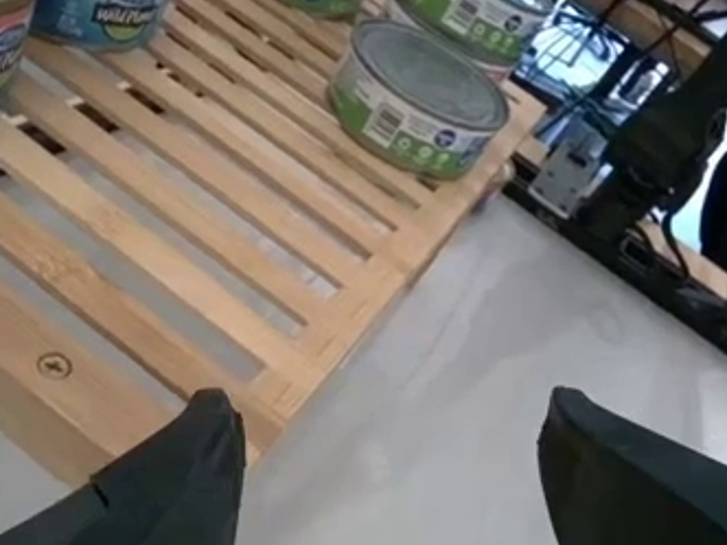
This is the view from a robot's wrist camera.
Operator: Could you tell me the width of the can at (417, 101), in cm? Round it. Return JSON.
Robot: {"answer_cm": 8}
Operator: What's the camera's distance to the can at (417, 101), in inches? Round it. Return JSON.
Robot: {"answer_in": 12}
